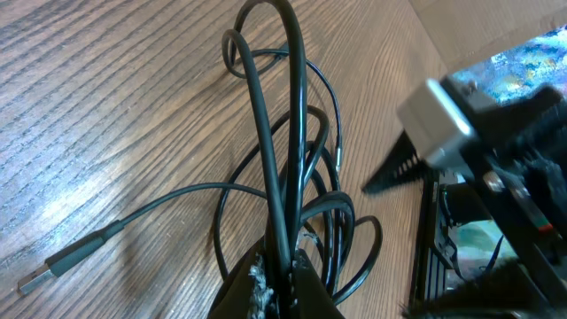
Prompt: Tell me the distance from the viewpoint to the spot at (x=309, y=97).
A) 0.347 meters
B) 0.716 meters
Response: A

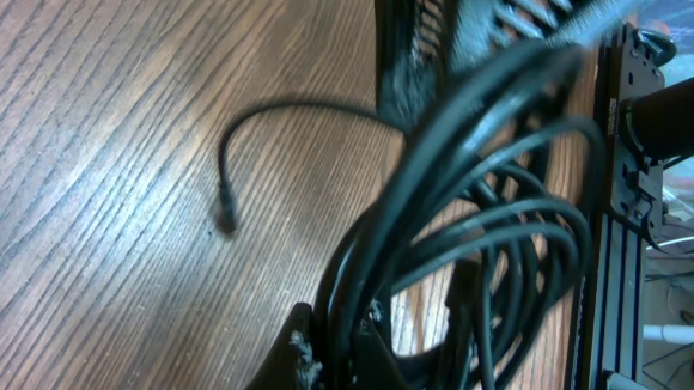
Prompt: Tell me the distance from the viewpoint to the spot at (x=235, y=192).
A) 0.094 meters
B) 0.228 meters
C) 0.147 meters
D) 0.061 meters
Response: B

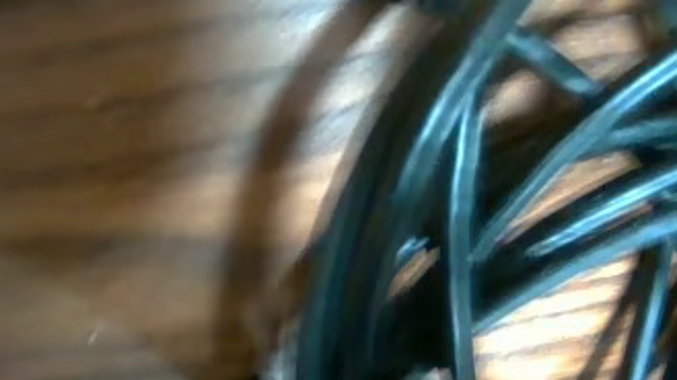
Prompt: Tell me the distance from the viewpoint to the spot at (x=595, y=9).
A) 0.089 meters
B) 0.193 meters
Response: A

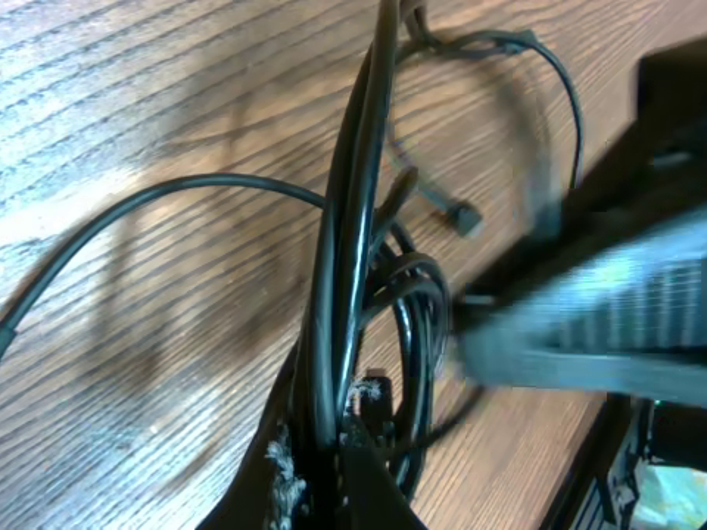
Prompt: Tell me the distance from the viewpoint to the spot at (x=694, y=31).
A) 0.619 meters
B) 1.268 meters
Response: A

